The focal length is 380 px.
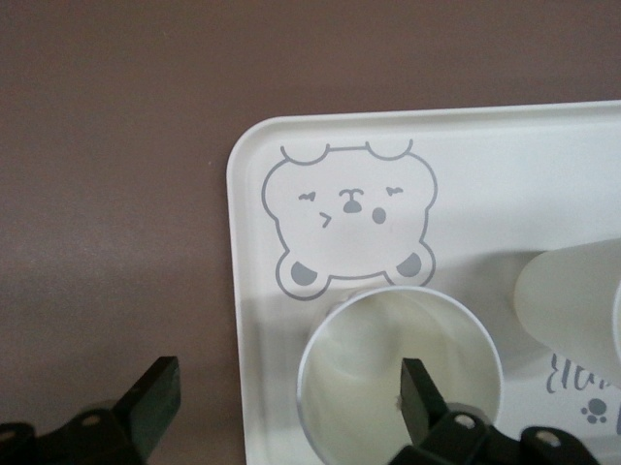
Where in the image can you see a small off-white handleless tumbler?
(394, 372)

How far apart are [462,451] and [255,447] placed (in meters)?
0.150

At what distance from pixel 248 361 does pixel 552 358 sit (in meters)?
0.181

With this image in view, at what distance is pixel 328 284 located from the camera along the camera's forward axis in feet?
0.717

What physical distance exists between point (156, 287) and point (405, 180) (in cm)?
15.8

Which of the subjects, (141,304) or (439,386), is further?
(141,304)

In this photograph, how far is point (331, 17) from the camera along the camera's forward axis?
0.227 metres

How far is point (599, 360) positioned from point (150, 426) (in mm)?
175

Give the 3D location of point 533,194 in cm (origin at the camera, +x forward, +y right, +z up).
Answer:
(22.7, 13.4, 2.6)

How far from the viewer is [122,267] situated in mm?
215

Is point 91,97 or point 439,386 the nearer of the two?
point 439,386

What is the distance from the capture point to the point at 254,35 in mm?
224

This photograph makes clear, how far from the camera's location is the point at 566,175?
22.9 cm

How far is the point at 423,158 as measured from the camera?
0.735ft

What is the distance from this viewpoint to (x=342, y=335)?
0.217 m

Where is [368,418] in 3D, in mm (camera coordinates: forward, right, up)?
(196, 29, -96)

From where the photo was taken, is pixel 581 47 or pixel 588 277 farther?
pixel 581 47

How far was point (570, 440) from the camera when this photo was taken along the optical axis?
94mm
